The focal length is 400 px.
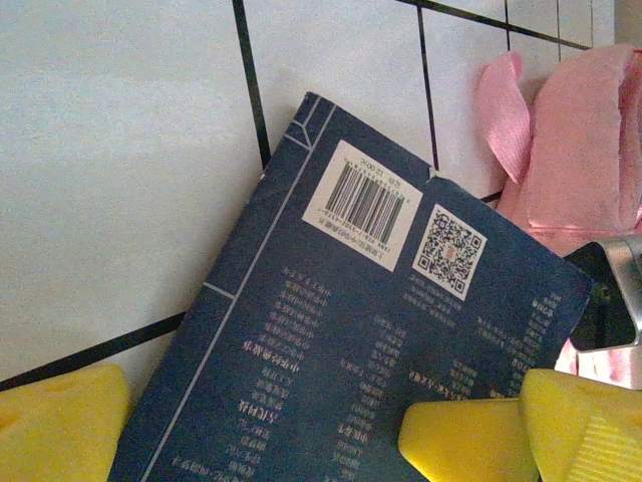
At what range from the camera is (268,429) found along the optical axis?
102 mm

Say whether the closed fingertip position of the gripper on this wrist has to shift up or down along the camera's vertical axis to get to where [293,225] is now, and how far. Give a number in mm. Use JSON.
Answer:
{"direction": "up", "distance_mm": 39}

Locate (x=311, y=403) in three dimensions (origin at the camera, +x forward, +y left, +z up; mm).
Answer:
(107, 2, -43)

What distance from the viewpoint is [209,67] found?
0.11 metres

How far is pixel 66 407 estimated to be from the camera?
7.3 cm

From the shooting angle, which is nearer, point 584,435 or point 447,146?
point 584,435

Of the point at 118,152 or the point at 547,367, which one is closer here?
the point at 118,152

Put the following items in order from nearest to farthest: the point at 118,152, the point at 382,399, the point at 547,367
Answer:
the point at 118,152, the point at 382,399, the point at 547,367

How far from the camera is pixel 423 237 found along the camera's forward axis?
0.411ft

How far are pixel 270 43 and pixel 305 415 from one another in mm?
111

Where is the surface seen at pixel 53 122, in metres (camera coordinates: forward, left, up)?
(0.087, 0.059, 0.027)

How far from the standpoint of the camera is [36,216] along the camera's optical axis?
3.36 inches

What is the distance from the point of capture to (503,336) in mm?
136

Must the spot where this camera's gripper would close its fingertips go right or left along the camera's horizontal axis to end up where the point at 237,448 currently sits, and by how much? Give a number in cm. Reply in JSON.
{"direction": "left", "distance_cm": 2.2}

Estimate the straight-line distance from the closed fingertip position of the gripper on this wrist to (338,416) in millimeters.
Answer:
22

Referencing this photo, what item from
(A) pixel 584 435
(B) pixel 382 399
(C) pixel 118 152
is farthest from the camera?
(B) pixel 382 399

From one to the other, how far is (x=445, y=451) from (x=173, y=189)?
100 millimetres

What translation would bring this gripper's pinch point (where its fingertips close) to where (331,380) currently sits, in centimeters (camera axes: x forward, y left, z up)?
(1.6, -0.2, -0.4)

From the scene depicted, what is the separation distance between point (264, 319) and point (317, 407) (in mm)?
28

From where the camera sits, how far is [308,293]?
0.11 meters

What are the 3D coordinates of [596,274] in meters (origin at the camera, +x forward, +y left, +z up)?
(0.161, -0.113, -0.013)

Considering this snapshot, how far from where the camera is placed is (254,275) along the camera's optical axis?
0.10m

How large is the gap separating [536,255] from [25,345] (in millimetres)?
157

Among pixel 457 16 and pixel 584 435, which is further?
pixel 457 16

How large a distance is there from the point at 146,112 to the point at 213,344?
6.1 centimetres

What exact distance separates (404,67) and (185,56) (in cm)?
10.3

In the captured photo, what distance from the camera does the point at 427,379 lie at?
122mm
